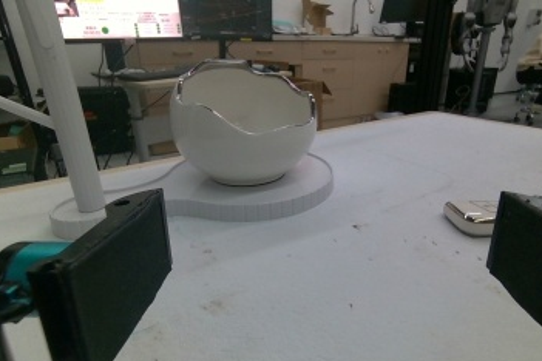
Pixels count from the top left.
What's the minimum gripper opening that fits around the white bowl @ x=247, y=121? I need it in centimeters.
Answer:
It's about 12.3 centimeters across.
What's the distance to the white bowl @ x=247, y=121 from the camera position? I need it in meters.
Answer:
Maybe 0.359 meters.
